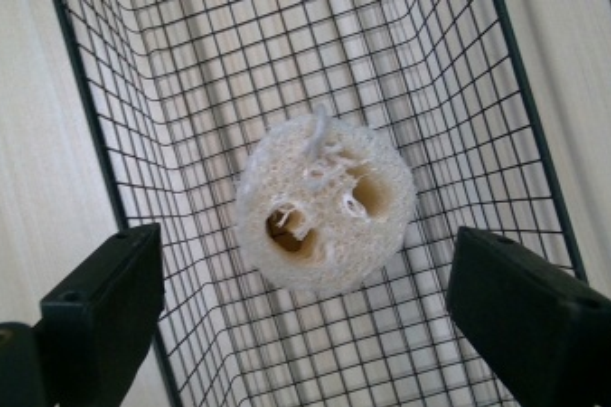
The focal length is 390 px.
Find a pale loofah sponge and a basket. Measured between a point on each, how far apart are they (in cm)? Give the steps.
Pale loofah sponge: at (324, 196), depth ≈ 13.2 cm
Basket: at (288, 362), depth ≈ 21.5 cm
Offset across the image ≈ 8.7 cm
Depth offset = 21.5 - 13.2 = 8.3 cm
Distance = √(offset across the image² + depth offset²) = √(8.7² + 8.3²) = 12.0 cm
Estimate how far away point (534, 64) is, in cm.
20.2
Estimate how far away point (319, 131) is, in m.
0.121
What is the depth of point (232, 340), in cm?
21.7
